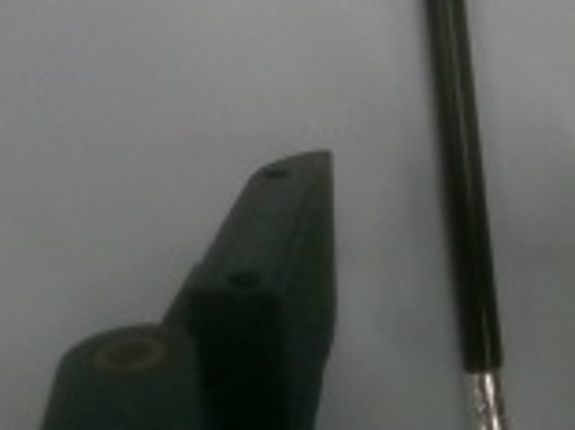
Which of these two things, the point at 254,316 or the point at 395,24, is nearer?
the point at 254,316

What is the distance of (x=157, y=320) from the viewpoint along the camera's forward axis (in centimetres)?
12.5

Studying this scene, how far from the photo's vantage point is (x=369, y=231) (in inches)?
4.80

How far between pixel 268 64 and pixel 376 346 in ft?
0.149

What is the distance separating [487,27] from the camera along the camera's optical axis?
0.117m

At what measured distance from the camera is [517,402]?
4.88 inches

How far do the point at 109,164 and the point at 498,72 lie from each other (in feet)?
0.194

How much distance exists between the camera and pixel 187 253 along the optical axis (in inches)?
4.87

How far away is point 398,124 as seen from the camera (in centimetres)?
12.0

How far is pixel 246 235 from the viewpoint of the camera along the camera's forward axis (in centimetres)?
7.9

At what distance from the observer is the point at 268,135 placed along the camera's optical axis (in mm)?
121

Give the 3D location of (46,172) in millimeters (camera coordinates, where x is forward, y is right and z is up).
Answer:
(123, -34, 6)

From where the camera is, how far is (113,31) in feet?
0.394

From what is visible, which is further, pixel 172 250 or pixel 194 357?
pixel 172 250

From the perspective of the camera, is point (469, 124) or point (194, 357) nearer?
point (194, 357)

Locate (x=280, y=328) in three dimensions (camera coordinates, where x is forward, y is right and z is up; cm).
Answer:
(7.0, 0.0, -1.0)

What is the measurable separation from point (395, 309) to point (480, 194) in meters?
0.022

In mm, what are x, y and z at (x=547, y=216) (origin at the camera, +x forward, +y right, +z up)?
(120, 40, 0)

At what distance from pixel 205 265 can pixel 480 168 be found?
2.30 inches
